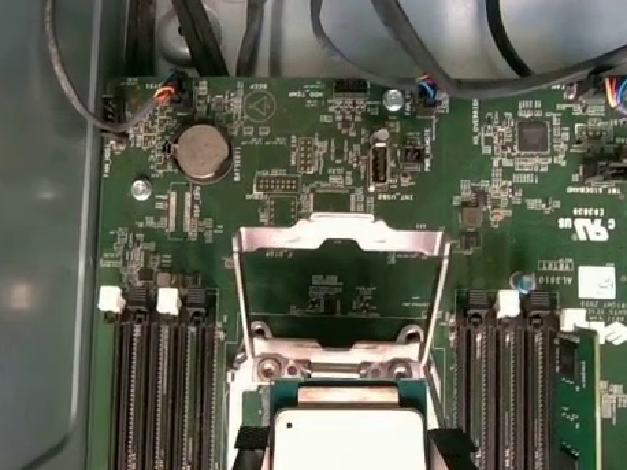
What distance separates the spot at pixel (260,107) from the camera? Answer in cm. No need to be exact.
20 cm
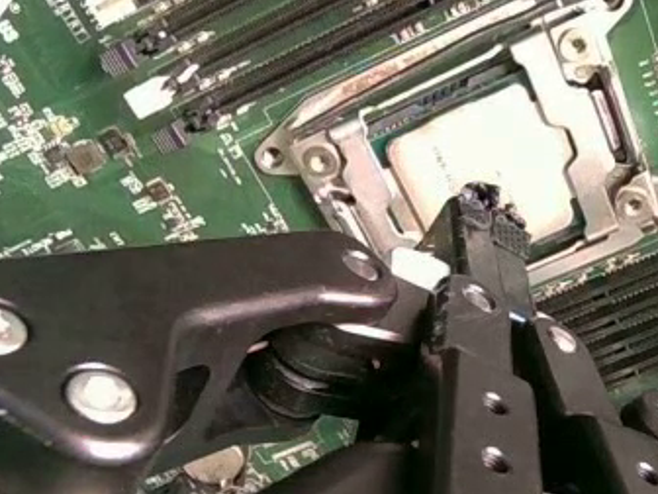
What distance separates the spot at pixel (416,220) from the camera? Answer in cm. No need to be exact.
21 cm
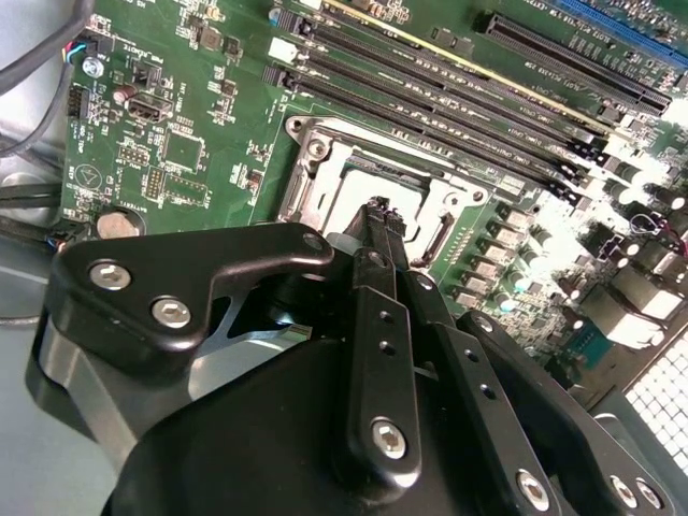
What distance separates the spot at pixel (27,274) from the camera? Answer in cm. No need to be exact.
22 cm
